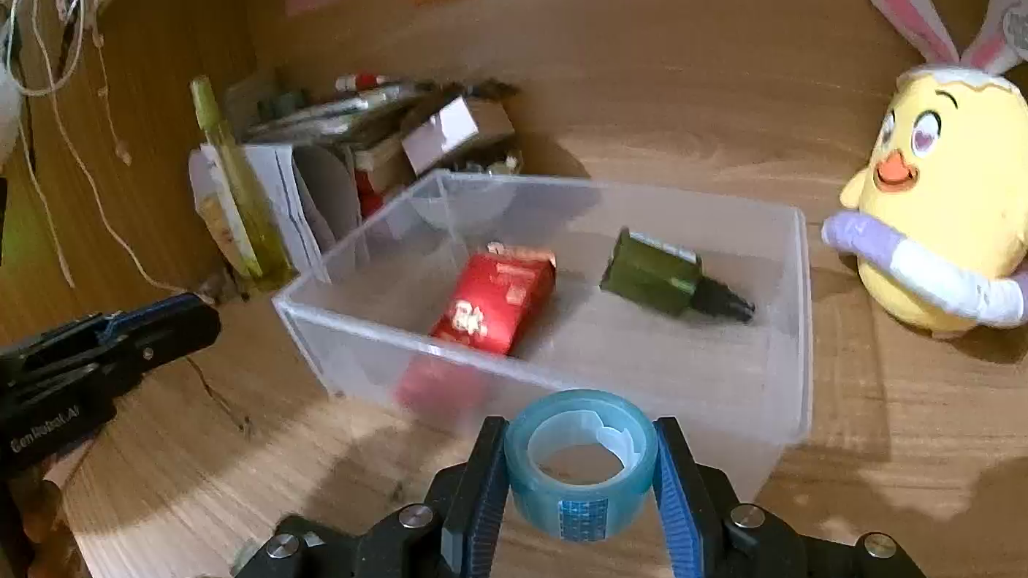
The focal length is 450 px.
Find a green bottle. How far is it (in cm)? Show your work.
Location: (647, 272)
Edge pixels: (611, 257), (754, 311)
Apparent size = √((754 - 611)² + (311 - 257)²) = 153 px
Real size ≈ 9.2 cm
Depth = focal length · real size / apparent size = 450 · 9.2 / 153 = 27.1 cm
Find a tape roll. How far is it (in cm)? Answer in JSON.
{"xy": [578, 416], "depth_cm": 12.3}
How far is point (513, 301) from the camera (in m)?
0.275
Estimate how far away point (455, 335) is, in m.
0.272
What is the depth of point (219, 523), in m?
0.182
